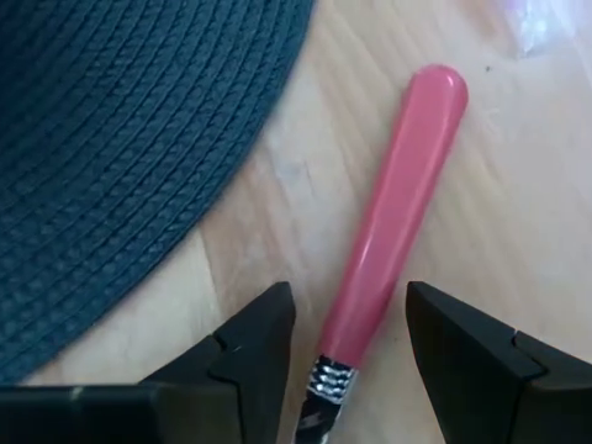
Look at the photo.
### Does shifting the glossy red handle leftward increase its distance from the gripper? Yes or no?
No

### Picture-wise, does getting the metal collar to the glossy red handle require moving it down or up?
Up

